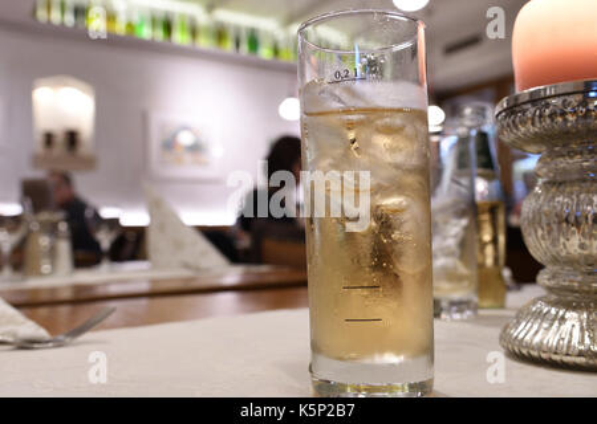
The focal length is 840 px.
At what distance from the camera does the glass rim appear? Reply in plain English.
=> Around 40.5 cm.
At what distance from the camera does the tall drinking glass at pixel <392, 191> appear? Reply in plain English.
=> Around 39.9 cm.
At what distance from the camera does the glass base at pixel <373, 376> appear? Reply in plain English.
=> Around 38.5 cm.
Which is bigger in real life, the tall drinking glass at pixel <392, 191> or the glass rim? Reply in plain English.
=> The tall drinking glass comes out bigger.
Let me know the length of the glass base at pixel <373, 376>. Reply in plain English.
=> I'd guess 5.6 cm.
